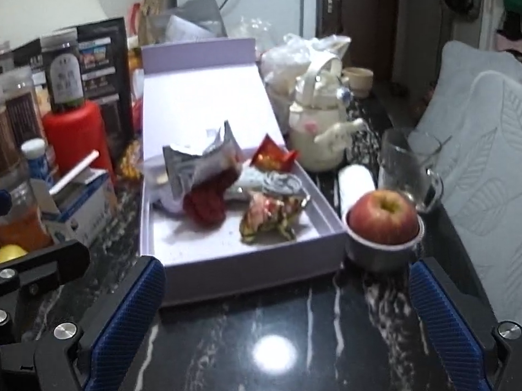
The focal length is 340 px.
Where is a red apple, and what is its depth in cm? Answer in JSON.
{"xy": [381, 216], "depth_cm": 34.5}
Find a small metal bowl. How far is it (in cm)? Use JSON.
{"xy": [378, 258], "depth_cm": 35.0}
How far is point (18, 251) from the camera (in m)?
0.31
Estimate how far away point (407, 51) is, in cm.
358.4
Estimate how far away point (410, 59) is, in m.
3.49
